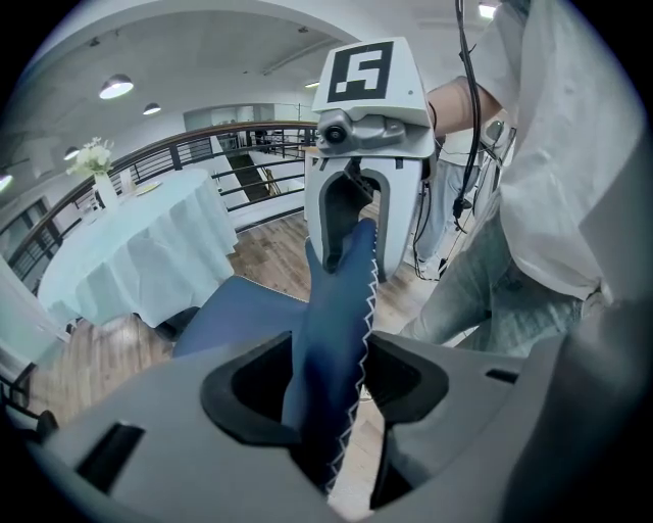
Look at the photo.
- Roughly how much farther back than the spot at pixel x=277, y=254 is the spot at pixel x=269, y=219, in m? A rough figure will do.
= 0.32
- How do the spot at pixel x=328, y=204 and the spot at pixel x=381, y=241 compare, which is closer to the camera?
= spot at pixel x=381, y=241
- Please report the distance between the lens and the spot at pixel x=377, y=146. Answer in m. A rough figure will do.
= 0.11
